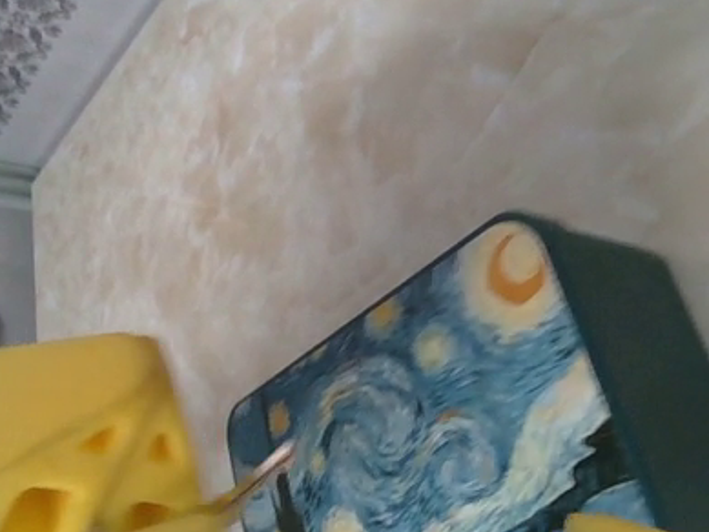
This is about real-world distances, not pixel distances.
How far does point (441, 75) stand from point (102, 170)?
0.41 m

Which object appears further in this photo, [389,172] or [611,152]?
[389,172]

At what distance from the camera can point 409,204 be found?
13.40 inches

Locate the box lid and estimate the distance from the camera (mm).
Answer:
[465,472], 203 mm

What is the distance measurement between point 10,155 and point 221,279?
0.48 metres

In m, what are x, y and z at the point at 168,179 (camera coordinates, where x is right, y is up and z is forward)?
(-0.138, 0.065, 0.544)

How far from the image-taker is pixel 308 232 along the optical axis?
40.1 cm

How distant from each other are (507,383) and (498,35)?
17.6 centimetres

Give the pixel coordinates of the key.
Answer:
(256, 476)

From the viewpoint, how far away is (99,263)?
633 mm

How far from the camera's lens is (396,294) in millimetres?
232

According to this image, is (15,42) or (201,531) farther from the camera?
(15,42)

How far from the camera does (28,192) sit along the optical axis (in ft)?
2.75

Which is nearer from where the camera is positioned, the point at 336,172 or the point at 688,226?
the point at 688,226

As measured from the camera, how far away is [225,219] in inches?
18.64

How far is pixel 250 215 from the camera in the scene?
0.45 meters

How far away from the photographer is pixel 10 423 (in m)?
0.12

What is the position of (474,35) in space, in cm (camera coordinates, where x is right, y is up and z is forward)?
(5.4, 10.3, 31.9)

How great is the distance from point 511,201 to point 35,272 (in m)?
0.62
